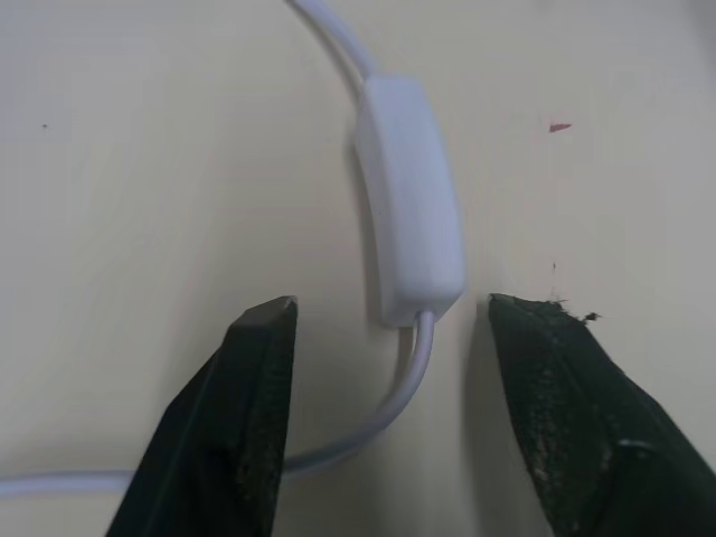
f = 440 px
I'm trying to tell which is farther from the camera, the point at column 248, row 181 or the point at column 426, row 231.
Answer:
point at column 248, row 181
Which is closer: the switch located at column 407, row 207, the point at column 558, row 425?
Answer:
point at column 558, row 425
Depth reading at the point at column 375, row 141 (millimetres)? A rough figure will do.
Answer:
100
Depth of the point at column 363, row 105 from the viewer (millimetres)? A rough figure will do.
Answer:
107
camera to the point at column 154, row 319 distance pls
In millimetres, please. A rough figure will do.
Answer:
104
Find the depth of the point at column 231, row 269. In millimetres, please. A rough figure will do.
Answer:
108
